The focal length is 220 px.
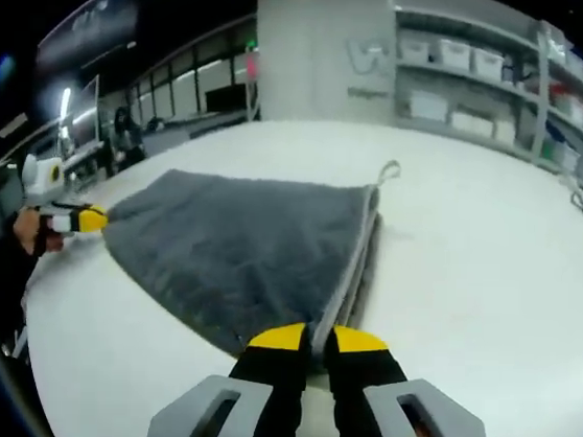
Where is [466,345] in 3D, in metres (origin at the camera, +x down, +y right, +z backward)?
(0.085, 0.114, -0.094)

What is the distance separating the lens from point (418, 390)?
0.145 ft

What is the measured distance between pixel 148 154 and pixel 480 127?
12.653 feet

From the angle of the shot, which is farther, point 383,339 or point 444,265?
point 444,265

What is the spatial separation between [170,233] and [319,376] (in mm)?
192

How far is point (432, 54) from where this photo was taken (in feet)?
3.837

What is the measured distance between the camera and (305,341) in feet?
0.289

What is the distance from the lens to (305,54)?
6.961ft

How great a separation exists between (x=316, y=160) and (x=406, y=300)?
1.108 ft

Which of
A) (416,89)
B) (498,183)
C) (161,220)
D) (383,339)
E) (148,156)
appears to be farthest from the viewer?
(148,156)

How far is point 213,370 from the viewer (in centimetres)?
10.7

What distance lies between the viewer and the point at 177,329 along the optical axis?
133mm

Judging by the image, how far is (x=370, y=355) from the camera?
0.070m

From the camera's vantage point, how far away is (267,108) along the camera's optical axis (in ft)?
8.737

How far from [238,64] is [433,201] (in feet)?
12.756

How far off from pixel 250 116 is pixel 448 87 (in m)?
2.423

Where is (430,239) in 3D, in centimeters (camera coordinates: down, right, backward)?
(2.1, 14.1, -19.2)

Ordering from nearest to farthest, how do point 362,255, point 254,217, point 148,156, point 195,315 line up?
point 195,315
point 362,255
point 254,217
point 148,156

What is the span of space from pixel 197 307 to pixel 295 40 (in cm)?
294.9

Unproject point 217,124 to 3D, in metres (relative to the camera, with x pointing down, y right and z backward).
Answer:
(-1.086, -0.874, -2.322)

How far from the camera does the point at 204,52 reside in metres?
3.059

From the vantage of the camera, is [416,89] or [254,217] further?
[416,89]

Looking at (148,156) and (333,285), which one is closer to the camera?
(333,285)
